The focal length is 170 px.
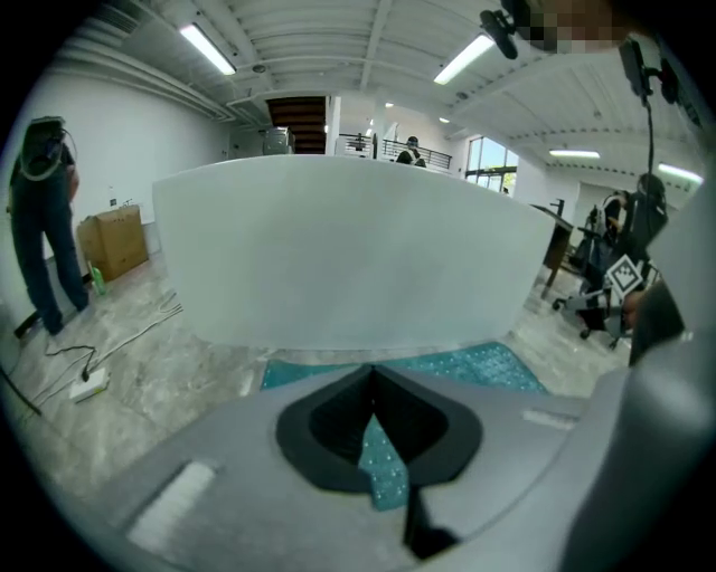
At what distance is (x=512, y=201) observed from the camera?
0.382 m

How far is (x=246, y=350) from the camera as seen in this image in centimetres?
48.5

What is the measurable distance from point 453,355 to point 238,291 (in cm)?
74.0

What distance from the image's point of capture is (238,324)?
462 millimetres

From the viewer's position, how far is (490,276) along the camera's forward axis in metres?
0.488

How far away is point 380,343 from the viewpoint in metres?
0.554

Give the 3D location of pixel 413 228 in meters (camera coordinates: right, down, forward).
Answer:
(0.114, -0.135, 0.393)

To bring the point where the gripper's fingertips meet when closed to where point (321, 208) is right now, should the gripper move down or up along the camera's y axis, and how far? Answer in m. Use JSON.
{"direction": "up", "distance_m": 0.221}

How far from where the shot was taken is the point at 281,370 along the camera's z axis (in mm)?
444

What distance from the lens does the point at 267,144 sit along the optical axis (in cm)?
254.4

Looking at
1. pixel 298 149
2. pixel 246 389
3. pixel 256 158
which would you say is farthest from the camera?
pixel 298 149

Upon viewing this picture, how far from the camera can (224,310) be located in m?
0.435

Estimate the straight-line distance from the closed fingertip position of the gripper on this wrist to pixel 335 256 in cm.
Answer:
32.9

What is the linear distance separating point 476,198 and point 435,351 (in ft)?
1.707

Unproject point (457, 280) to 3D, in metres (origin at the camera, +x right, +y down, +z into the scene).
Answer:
(0.274, -0.008, 0.478)

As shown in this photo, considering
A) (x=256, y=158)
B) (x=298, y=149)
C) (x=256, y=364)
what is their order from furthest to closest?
(x=298, y=149) > (x=256, y=364) > (x=256, y=158)

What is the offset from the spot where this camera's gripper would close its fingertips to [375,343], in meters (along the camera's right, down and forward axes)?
(0.021, 0.150, 0.441)

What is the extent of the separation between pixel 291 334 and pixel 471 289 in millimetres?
598

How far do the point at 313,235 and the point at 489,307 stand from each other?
0.644 meters

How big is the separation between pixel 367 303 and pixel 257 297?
31.5cm

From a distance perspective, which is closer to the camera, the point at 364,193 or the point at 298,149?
the point at 364,193

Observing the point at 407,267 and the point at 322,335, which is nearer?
the point at 407,267

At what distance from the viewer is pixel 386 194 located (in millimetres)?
352

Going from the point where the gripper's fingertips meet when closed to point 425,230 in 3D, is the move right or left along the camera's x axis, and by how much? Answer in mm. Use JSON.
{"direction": "right", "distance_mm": 139}

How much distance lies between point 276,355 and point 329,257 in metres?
0.373

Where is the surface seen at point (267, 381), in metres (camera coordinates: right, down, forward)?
(-0.281, 0.280, 0.401)

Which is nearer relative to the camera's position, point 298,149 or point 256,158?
point 256,158
